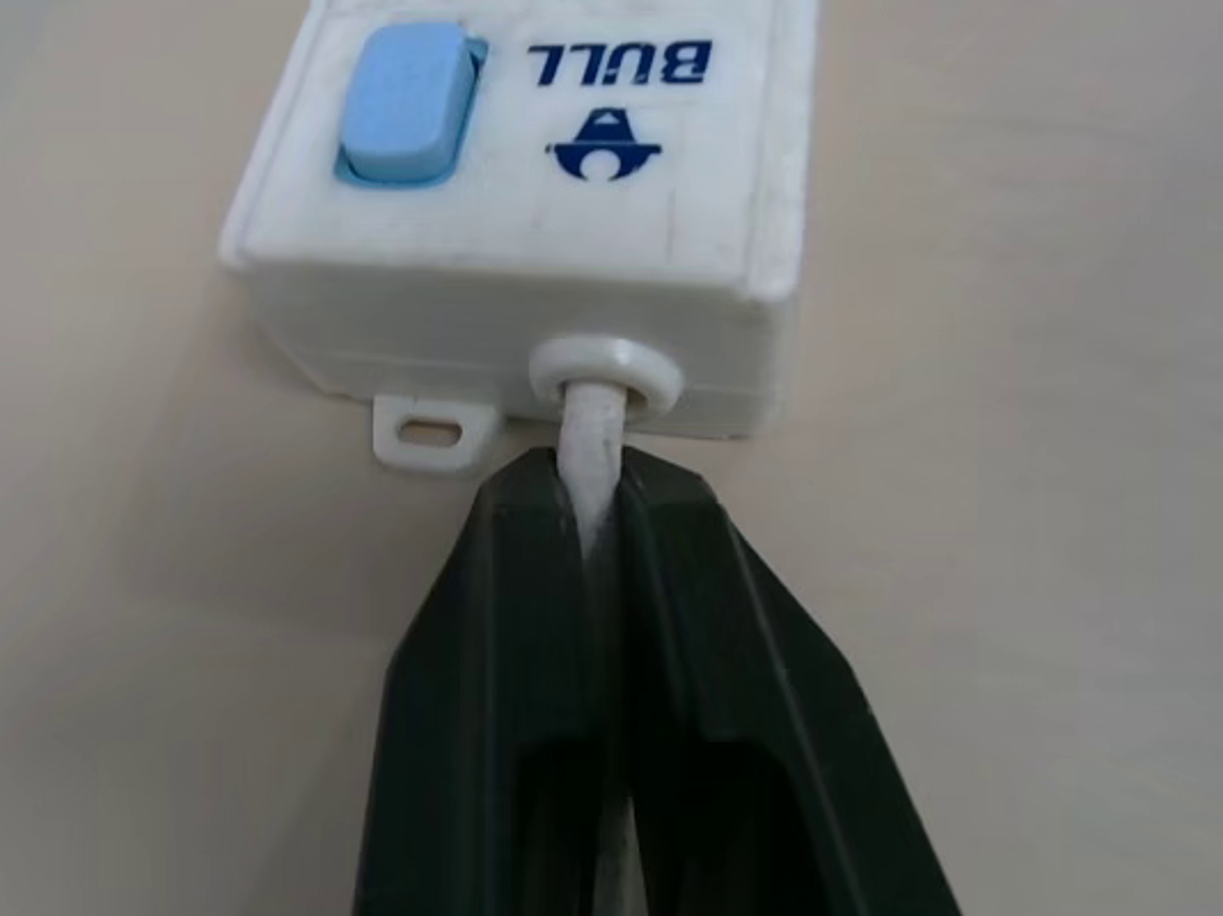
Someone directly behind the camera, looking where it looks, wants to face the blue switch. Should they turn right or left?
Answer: left
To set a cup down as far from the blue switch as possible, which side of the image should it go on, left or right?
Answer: right
